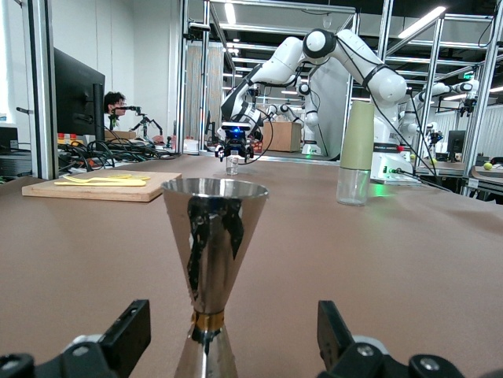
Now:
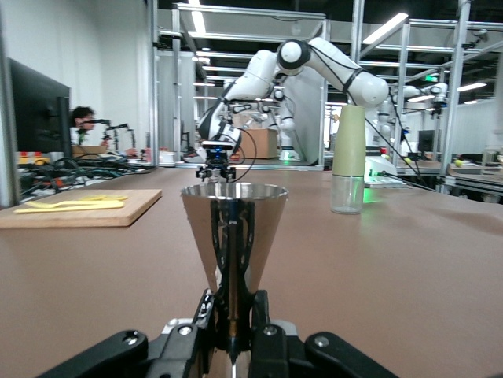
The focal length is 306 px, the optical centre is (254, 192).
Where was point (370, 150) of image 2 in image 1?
[388, 147]
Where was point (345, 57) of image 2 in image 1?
[370, 51]
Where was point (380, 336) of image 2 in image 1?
[343, 296]
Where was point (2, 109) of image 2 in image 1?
[47, 94]
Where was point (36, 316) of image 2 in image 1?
[71, 260]
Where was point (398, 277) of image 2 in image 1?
[377, 258]
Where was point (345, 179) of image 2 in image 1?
[352, 172]
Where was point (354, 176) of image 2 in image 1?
[361, 170]
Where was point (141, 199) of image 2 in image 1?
[162, 180]
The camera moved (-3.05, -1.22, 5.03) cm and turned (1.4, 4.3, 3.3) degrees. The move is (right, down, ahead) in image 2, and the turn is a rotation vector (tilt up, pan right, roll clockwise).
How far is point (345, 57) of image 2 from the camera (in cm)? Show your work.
Match in image 1: (370, 51)
Lens distortion: small
Without the rotation = (370, 51) rotated by (-1.4, -4.3, -3.3) degrees = (336, 58)
Parallax in x = 336 - 345 = -9 px, too small to triangulate
Depth by eye ≈ 112.0 cm
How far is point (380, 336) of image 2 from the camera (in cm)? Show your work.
Match in image 1: (343, 296)
Lens distortion: small
Without the rotation = (343, 296) rotated by (-1.4, -4.3, -3.3) degrees = (325, 298)
Parallax in x = 325 - 380 = -55 px
Pixels from centre = 325 - 254 = 71 px
Depth = (focal length * move right - pixels from centre * move ahead) / parallax = (306 * (-3.05) - 71 * 5.03) / (-55) = (-933.3 - 357.13) / (-55) = -1290.43 / (-55) = 23.5 cm
